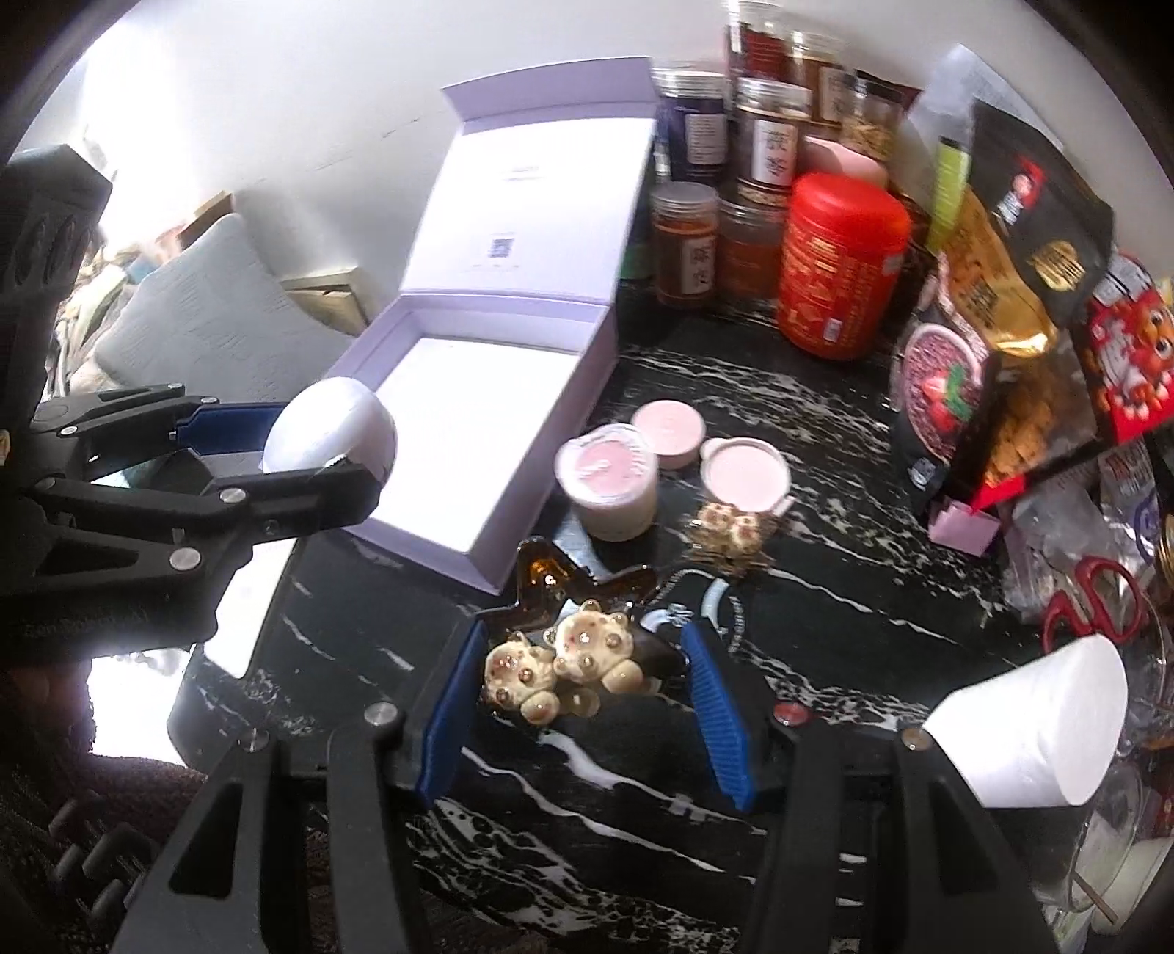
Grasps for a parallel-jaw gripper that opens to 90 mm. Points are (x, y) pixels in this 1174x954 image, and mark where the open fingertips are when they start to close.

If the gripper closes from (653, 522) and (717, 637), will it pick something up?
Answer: No

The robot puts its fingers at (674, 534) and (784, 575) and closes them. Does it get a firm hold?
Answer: Yes

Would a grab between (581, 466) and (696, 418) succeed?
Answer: No

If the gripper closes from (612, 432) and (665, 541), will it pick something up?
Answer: Yes

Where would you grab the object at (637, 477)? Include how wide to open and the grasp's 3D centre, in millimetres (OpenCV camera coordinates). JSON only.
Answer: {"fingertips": [[548, 502], [673, 483]], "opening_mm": 78, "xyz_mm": [17, -10, 277]}

